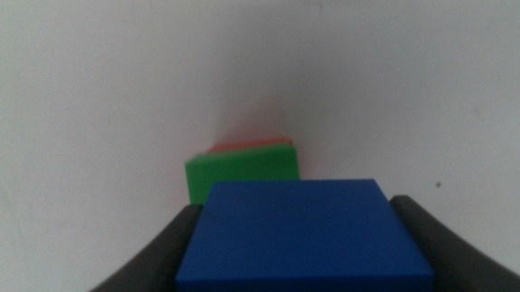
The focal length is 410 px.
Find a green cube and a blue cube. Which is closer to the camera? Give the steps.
Green cube: at (265, 162), depth: about 19.6 cm
Blue cube: at (312, 235), depth: about 10.8 cm
Depths: 10.8 < 19.6
Closer to the camera: blue cube
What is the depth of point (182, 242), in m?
0.095
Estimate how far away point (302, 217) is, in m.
0.116
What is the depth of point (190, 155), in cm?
27.6
